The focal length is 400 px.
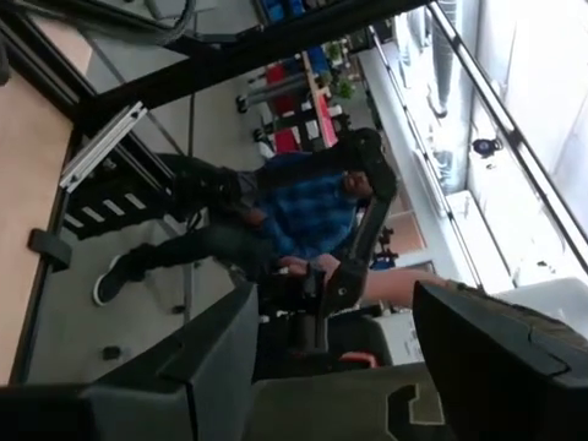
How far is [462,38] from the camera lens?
12.069ft

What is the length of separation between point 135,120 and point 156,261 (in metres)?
1.33

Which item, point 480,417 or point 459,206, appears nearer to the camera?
point 480,417

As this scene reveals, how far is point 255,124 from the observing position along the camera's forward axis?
186.51 inches

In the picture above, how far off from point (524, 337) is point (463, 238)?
472.1cm

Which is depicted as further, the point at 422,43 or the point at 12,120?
the point at 422,43

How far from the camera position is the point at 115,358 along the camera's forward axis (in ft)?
5.43

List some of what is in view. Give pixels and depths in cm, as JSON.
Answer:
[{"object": "blue checked shirt", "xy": [311, 221], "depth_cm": 186.0}]

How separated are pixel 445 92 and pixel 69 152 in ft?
15.22

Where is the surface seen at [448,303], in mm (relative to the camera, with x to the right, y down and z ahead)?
(34, 18, 87)

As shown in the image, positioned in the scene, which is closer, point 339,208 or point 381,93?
point 339,208

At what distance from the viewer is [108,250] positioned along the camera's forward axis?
5.914ft

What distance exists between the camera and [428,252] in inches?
180.59

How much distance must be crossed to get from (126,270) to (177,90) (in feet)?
4.96

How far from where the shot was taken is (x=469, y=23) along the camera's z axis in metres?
3.84

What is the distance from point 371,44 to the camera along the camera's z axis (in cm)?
494.6

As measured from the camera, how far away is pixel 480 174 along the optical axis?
4459 millimetres

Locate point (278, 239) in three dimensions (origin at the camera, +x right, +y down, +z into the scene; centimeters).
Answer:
(-7.1, 8.8, 183.1)
